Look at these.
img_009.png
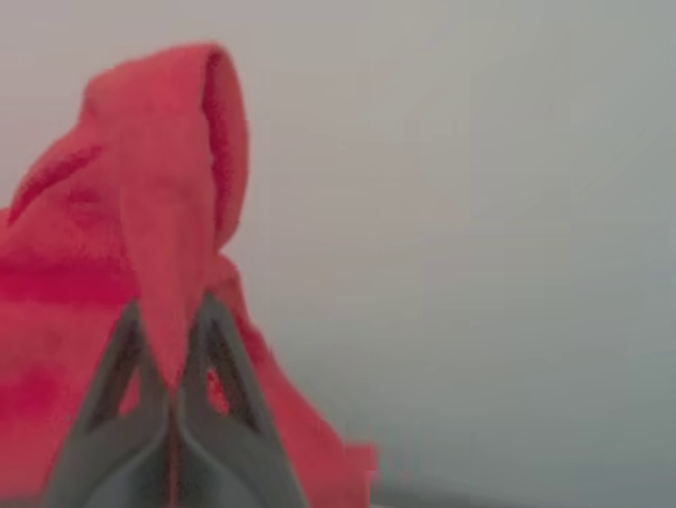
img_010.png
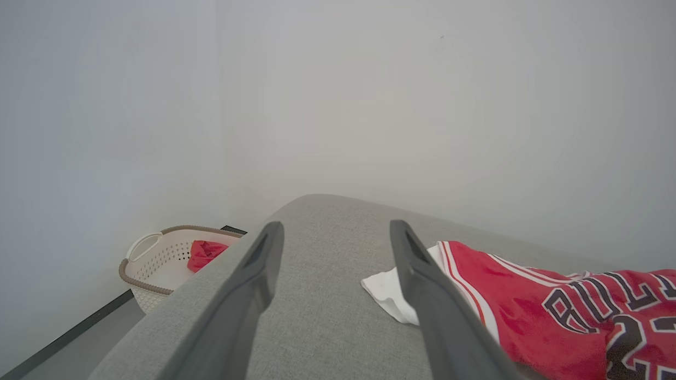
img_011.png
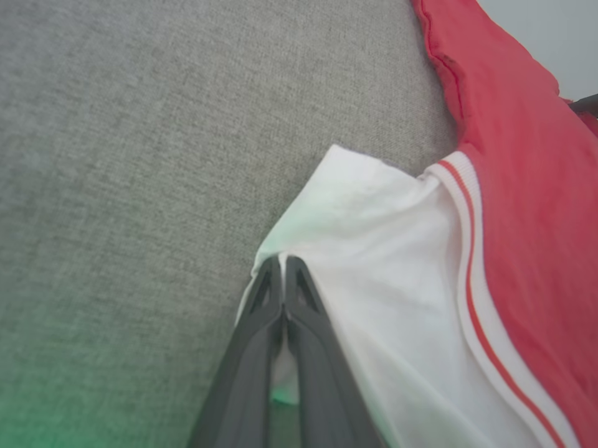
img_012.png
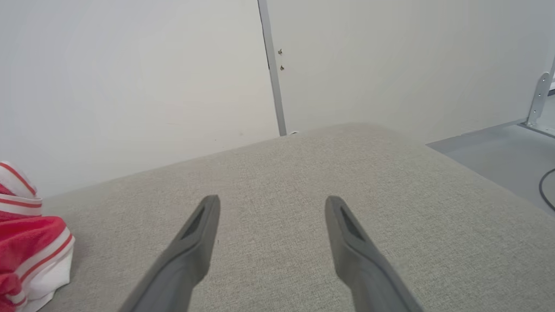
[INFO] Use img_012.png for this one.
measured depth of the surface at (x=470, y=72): 78.2 cm
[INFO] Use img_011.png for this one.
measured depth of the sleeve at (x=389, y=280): 11.2 cm
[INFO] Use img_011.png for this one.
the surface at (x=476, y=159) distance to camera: 15.0 cm
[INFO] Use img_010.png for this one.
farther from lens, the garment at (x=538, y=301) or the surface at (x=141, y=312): the surface at (x=141, y=312)
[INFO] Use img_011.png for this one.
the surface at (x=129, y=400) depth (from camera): 7.0 cm
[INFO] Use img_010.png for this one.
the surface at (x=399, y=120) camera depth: 63.6 cm
